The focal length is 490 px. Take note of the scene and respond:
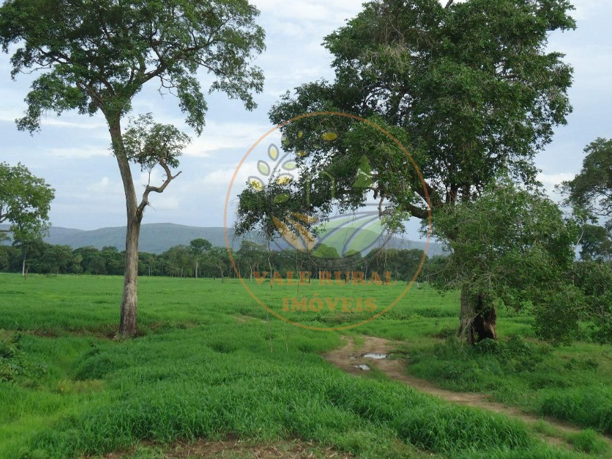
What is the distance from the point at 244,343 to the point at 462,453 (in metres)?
8.90

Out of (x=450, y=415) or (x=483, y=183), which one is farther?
(x=483, y=183)

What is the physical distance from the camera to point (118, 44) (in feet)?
52.1

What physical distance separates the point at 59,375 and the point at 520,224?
10.4 m

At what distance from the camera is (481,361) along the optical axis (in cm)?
1168

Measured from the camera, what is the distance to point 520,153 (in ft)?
44.8

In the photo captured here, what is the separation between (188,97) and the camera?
16437mm

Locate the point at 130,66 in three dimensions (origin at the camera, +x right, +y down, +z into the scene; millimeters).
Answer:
(-5603, -5222, 15713)

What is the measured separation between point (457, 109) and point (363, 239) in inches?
156

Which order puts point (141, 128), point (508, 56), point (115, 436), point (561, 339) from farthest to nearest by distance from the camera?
1. point (141, 128)
2. point (508, 56)
3. point (561, 339)
4. point (115, 436)

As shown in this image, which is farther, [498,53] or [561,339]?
[498,53]

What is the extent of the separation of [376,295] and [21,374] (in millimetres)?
28668

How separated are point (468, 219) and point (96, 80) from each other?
13.0 m

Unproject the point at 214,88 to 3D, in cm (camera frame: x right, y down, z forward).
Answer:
(-333, -513, 1776)

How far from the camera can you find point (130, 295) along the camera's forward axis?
16.1 meters

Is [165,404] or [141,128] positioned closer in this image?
[165,404]

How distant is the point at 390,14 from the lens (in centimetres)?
1393

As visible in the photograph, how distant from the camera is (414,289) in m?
43.9

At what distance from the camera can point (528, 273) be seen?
10.2 meters

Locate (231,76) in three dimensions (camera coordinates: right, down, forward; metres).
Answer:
(-2.70, -5.55, 17.71)

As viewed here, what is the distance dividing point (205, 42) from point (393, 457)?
14.9m

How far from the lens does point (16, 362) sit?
9.87m

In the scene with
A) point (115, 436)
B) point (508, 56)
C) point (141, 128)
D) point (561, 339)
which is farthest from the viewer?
point (141, 128)
